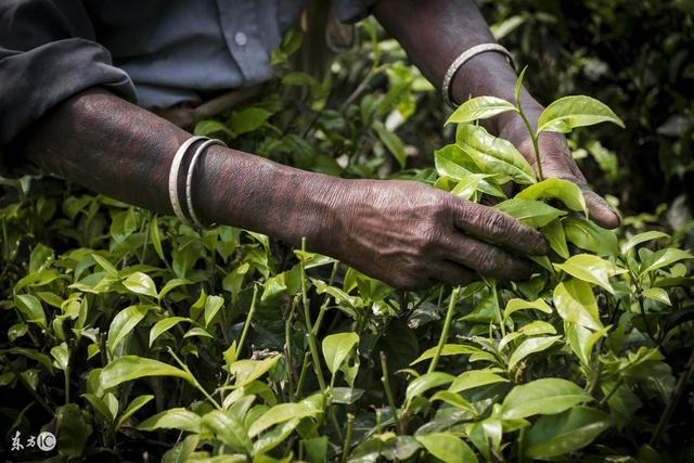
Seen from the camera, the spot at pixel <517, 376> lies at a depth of 855 millimeters.
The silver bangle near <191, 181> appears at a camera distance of 965 millimeters.
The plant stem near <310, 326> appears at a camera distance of 875 millimeters.
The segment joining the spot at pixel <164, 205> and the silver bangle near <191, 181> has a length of 37 millimeters.
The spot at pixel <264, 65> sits 1257 millimeters from the camera.
